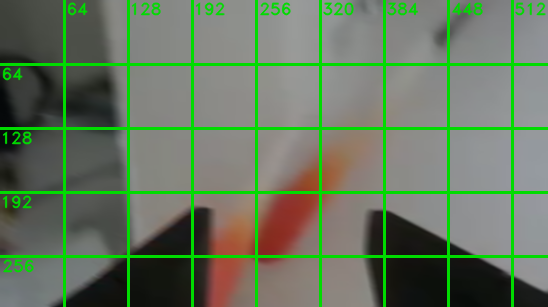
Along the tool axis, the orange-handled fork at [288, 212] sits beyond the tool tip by eighty-two millimetres.
